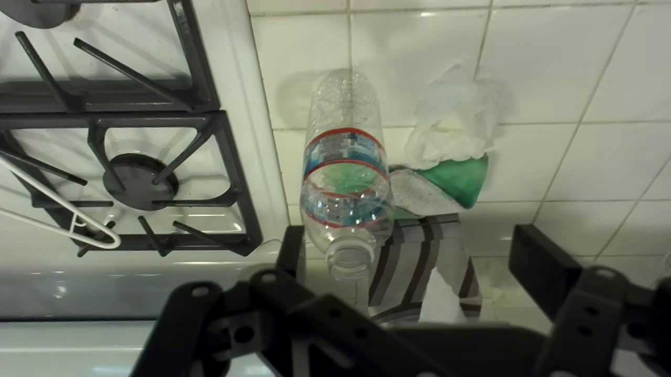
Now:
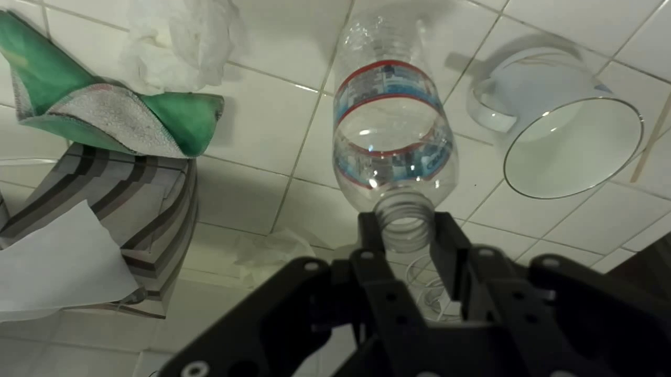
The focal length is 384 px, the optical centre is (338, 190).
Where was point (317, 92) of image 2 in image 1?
[575, 124]
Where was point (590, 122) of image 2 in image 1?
out of view
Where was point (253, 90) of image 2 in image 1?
[514, 140]
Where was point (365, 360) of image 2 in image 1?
on the gripper
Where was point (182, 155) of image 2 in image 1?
[462, 209]
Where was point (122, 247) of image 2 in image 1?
[459, 297]
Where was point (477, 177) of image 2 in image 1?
out of view
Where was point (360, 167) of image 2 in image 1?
out of view
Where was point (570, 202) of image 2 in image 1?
out of view
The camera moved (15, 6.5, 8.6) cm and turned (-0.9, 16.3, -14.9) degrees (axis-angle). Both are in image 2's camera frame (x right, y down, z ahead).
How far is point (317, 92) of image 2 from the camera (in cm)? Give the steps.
Match in image 1: (575, 124)
Lens distortion: small
With the camera's turn undone = (575, 124) rotated by (0.9, -16.3, 14.9) degrees = (453, 169)
Parallax in x = 453 - 317 = 136 px
Pixels from centre = 453 - 338 = 115 px
Depth = (focal length * move right - pixels from centre * move ahead) / parallax = (384 * 15 - 115 * 8.6) / 136 = (5760 - 989) / 136 = 4771 / 136 = 35.1 cm
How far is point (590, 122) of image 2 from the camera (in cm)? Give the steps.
Match in image 1: out of view, so can't triangulate
Depth by eye ~ 30.6 cm
